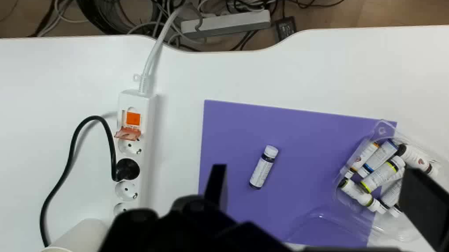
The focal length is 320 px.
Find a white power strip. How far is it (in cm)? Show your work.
Position in the image: (254, 20)
Endpoints: (182, 30), (270, 18)
Size in the image = sqrt((270 - 182)^2 + (30 - 18)^2) = 89 px
Actual size: about 32.0 cm
Depth = focal length * actual size / size in the image = 320 * 32.0 / 89 = 115.1 cm
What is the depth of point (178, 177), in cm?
58.3
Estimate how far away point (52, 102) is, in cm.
54.6
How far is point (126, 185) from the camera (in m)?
0.555
